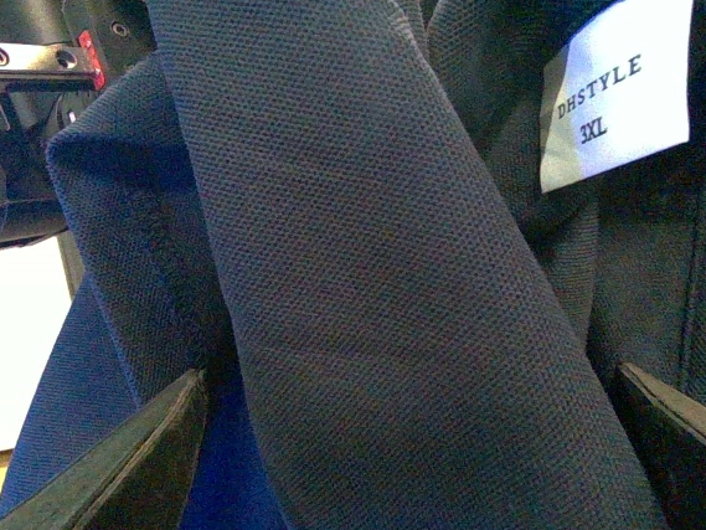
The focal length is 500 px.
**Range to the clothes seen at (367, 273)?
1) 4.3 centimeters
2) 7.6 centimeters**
2

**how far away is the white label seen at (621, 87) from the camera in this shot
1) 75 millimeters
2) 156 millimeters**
1

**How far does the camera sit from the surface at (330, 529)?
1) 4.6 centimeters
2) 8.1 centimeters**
2

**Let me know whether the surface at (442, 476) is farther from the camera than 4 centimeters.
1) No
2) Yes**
2

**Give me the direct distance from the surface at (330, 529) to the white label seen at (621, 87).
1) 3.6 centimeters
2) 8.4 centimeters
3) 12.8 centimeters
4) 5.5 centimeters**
2

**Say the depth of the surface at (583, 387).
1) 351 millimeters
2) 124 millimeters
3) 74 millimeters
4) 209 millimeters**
3

